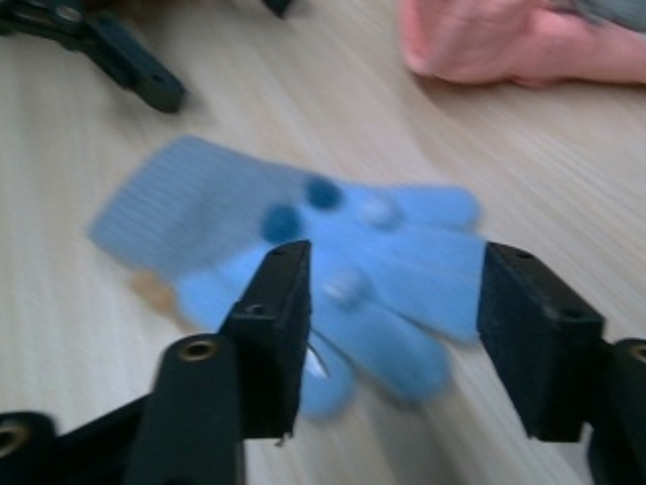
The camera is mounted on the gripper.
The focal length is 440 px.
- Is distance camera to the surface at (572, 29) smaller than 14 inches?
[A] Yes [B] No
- A
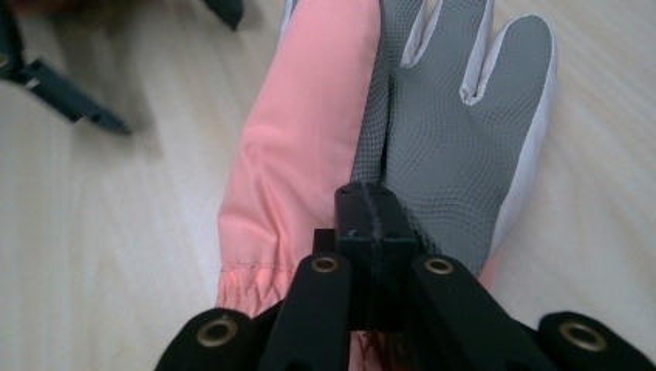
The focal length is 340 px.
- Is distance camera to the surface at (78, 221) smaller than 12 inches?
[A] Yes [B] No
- A
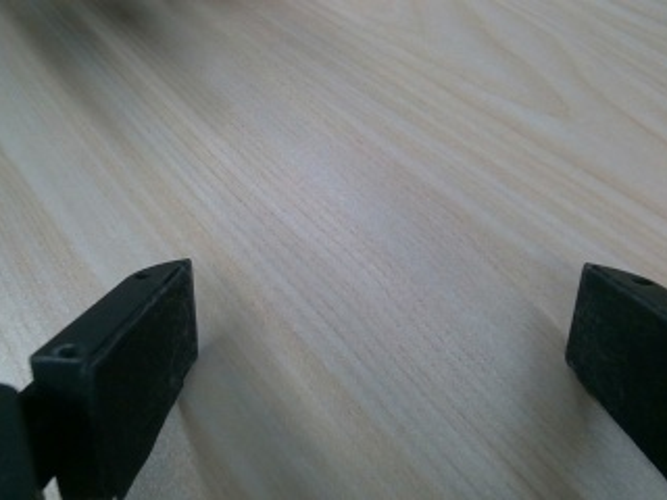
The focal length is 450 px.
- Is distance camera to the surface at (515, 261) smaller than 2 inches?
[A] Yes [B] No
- B
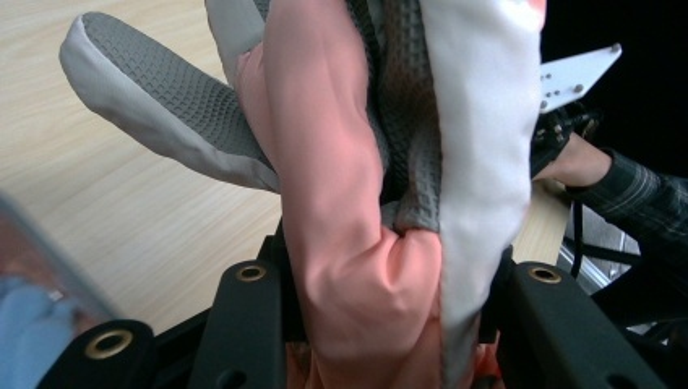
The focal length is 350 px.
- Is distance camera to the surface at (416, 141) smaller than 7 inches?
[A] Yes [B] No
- A
